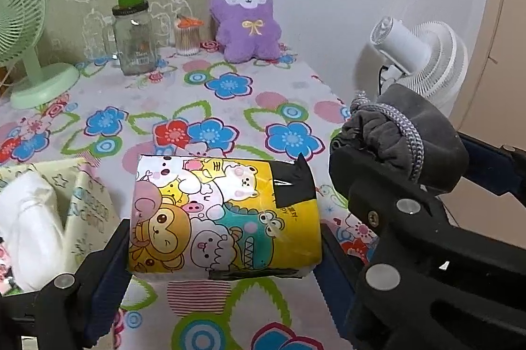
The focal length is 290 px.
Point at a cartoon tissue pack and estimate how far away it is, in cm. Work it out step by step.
Location: (224, 216)
Edges: (131, 217), (319, 217)
Span in the image = 319 − 131 = 188 px
Real span ≈ 7.0 cm
Distance = focal length × real span ÷ span in the image = 290 × 7.0 ÷ 188 = 10.8 cm
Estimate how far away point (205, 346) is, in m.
0.197
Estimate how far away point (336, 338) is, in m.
0.193
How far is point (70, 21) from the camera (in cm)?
56.6
